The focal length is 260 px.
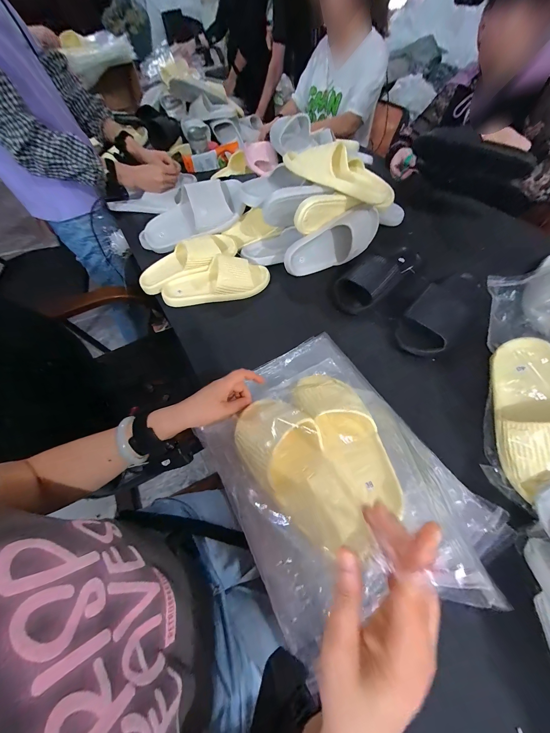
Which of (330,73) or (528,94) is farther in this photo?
(330,73)

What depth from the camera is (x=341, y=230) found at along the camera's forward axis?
1.945 feet

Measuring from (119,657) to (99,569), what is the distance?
0.066 m

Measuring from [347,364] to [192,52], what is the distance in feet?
8.252

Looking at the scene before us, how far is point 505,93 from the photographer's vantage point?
74.0 centimetres

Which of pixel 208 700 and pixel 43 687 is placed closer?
pixel 43 687

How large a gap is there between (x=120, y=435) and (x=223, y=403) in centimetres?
15.2

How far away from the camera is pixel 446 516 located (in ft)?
1.118

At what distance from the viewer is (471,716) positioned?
0.356 meters

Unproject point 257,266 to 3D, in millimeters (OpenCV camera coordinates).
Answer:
(-44, -248, 654)

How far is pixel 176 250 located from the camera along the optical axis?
0.682 meters

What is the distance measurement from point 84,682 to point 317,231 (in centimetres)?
72.2

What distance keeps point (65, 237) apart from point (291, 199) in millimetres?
754

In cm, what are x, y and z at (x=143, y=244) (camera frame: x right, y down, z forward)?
(-38.0, -35.1, 76.1)

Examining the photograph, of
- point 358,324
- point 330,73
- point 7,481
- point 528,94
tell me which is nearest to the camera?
point 7,481

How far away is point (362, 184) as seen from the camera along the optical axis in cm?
60.4

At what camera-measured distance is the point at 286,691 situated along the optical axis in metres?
0.224

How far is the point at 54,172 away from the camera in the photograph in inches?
26.69

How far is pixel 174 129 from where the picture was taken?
1.346 m

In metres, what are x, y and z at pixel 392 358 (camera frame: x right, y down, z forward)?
(0.235, -0.015, 0.528)

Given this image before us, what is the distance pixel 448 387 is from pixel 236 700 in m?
0.593

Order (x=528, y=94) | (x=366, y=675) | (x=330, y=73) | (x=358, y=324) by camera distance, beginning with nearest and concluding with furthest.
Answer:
1. (x=366, y=675)
2. (x=358, y=324)
3. (x=528, y=94)
4. (x=330, y=73)
